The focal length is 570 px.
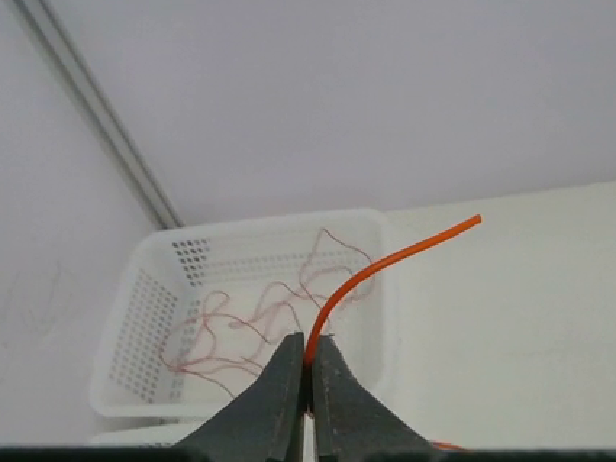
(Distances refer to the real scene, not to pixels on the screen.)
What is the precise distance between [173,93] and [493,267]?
464 mm

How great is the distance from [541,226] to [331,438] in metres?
0.756

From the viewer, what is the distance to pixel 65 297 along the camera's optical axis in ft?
2.064

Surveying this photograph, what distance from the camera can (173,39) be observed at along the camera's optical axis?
0.664 metres

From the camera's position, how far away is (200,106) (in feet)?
2.396

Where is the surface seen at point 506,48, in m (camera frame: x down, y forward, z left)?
(-0.205, 0.654, -0.224)

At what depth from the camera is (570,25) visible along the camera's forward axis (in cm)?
63.1

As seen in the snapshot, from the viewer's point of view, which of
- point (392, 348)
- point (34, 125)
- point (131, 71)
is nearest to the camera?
point (392, 348)

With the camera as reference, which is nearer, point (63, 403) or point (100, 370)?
point (63, 403)

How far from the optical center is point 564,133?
73.8cm

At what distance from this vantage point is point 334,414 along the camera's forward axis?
0.088 m

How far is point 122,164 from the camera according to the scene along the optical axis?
77.6 centimetres

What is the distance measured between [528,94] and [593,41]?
0.289ft

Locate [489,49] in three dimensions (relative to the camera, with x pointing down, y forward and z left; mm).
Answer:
(-204, 657, -205)

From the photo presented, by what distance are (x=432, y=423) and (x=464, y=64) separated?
41.3 centimetres

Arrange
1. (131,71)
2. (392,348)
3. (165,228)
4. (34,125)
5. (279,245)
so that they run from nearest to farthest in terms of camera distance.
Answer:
(392,348) < (34,125) < (131,71) < (279,245) < (165,228)

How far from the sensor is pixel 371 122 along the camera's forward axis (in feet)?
2.425

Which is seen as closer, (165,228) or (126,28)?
(126,28)

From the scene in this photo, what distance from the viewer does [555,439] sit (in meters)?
0.577

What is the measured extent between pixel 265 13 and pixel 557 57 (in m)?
0.333

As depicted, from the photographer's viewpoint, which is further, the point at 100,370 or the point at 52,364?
the point at 100,370

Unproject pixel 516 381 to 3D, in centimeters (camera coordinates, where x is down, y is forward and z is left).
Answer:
(17.1, 63.0, -23.8)

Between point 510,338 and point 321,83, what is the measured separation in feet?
1.250
